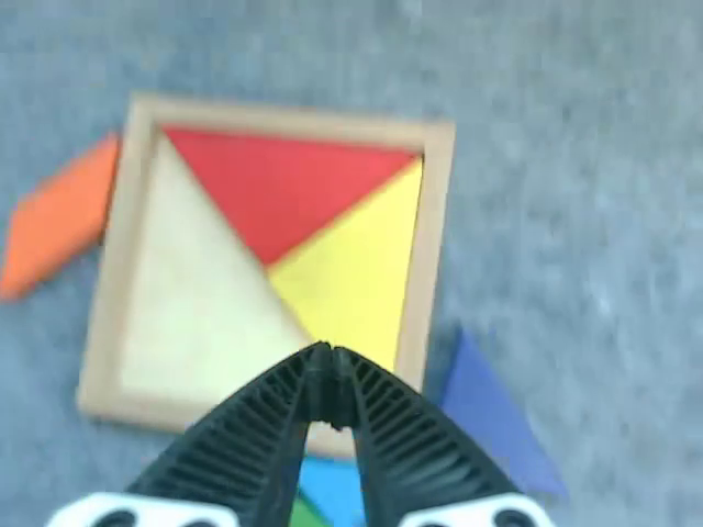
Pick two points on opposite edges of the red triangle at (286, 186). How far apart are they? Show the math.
Actual size: about 4.3 cm
Edges: (280, 256), (291, 139)
Size in pixels = sqrt((291 - 280)^2 + (256 - 139)^2) = 118 px
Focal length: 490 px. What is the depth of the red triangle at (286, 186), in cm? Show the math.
Depth = focal length * actual size / size in pixels = 490 * 4.3 / 118 = 17.9 cm
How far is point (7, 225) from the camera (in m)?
0.195
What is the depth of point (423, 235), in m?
0.175
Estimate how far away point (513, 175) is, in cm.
18.1
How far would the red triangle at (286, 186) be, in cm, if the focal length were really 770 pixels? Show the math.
Depth = focal length * actual size / size in pixels = 770 * 4.3 / 118 = 28.1 cm
